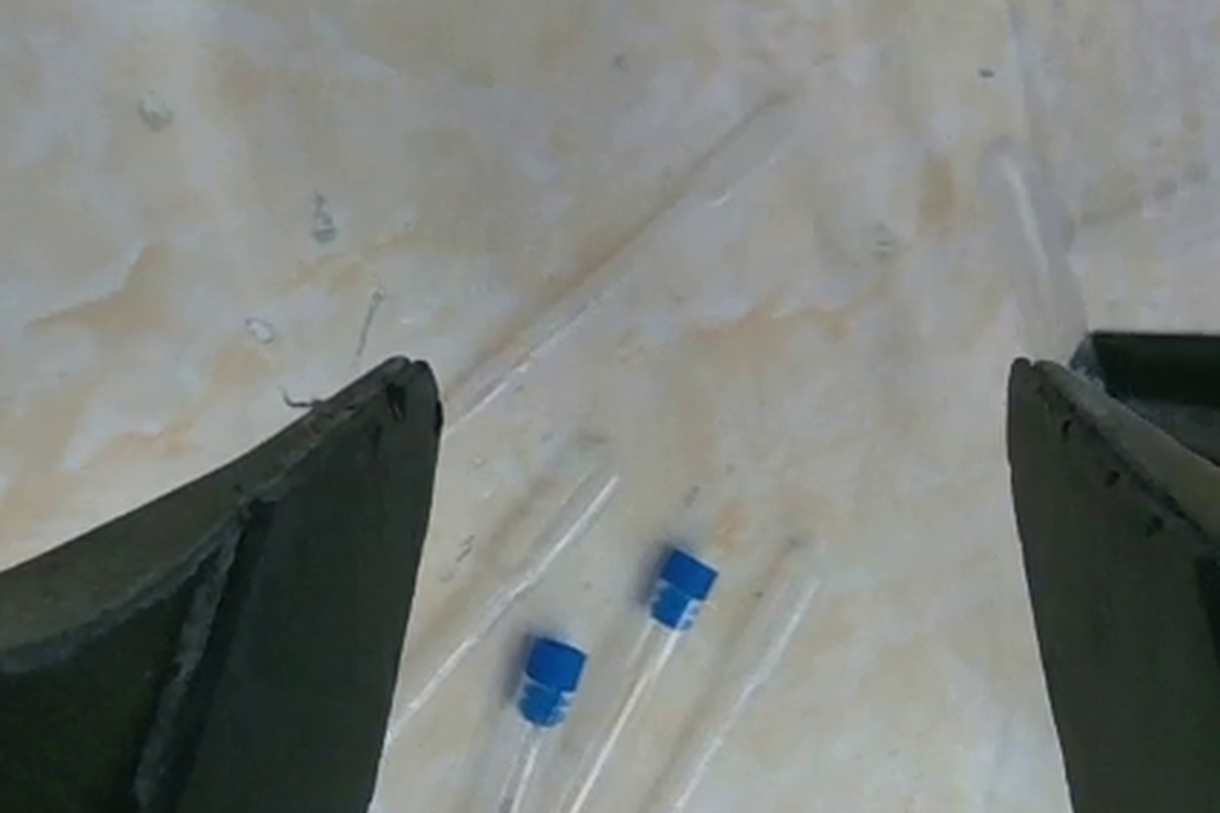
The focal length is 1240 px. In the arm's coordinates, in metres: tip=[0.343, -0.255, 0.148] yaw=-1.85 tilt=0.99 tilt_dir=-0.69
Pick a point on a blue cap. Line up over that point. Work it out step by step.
Blue cap: pixel (685, 576)
Going straight down, the gripper lands at: (389, 320)
Gap right in the picture ≈ 0.075 m
Gap up in the picture ≈ -0.065 m
Picture right, in the arm's axes = (cos(yaw), sin(yaw)) = (cos(-1.85), sin(-1.85)) = (-0.276, -0.961)
Picture up, in the arm's axes = (-sin(yaw), cos(yaw)) = (0.961, -0.276)
Move = gap right × picture right + gap up × picture up = 0.075 × (-0.276, -0.961) + (-0.065) × (0.961, -0.276) = (-0.083, -0.054) m
Target = tip + move = (0.343, -0.255) + (-0.083, -0.054) = (0.260, -0.309) m
Length of the move = √((-0.083)² + (-0.054)²) = 0.099 m
Lined up before the move (within 0.02 m)? 0.099 ≥ 0.02, so no
